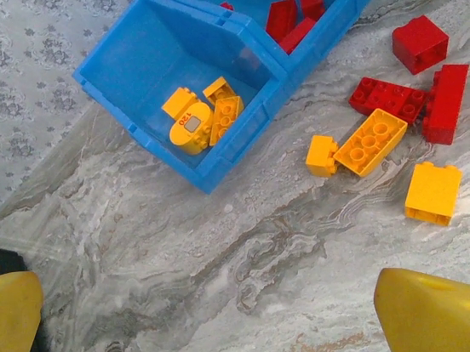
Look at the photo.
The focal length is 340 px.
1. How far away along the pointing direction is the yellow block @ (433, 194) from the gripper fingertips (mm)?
About 158 millimetres, forward only.
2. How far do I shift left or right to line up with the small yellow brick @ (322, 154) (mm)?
Roughly 112 millimetres to the right for the small yellow brick @ (322, 154).
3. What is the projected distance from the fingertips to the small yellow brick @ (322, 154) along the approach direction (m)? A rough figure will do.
Approx. 0.22 metres.
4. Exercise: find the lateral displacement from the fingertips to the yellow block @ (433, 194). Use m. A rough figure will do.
It's 0.18 metres to the right.
